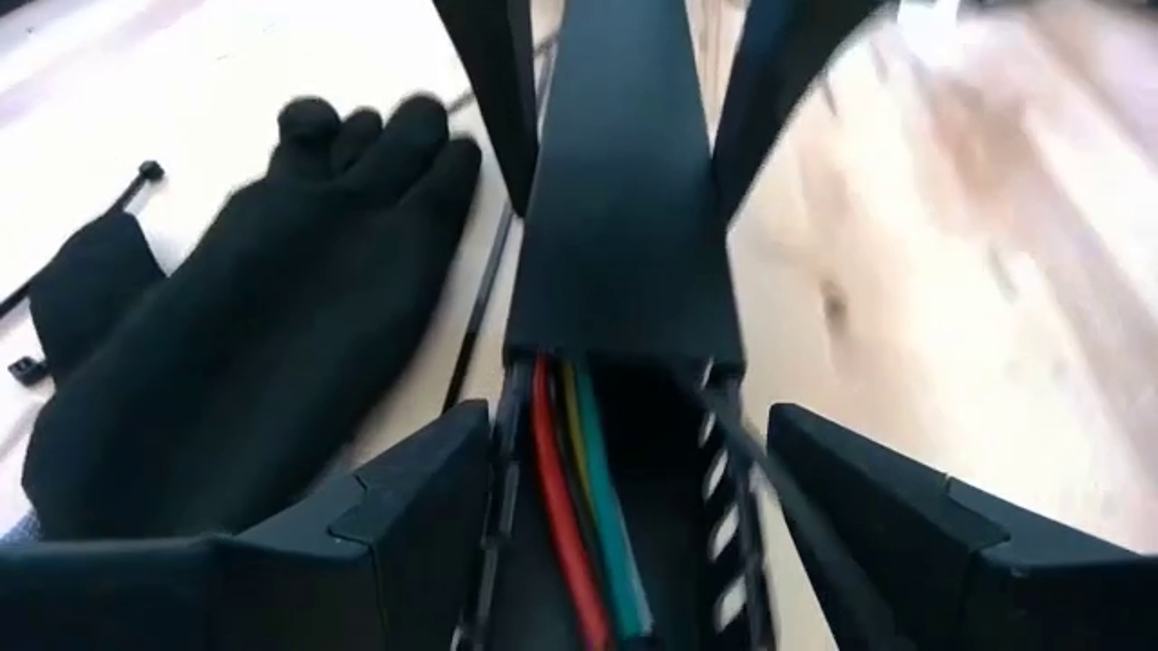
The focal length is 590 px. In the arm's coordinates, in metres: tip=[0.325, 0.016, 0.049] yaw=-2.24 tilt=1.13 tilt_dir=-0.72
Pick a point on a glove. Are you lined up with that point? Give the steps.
Glove: at (216, 362)
Where the gripper would land, going straight down: (623, 488)
Error right in the picture ≈ -0.104 m
Error up in the picture ≈ 0.038 m
Picture right, in the arm's axes = (cos(yaw), sin(yaw)) = (cos(-2.24), sin(-2.24)) = (-0.620, -0.784)
Picture up, in the arm's axes = (-sin(yaw), cos(yaw)) = (0.784, -0.620)
Move = error right * picture right + error up * picture up = -0.104 * (-0.620, -0.784) + 0.038 * (0.784, -0.620) = (0.094, 0.058) m
Goal = tip + move = (0.325, 0.016) + (0.094, 0.058) = (0.419, 0.074) m
Distance to move = sqrt(0.094^2 + 0.058^2) = 0.110 m
Lined up (within 0.02 m)? 0.110 >= 0.02, so no
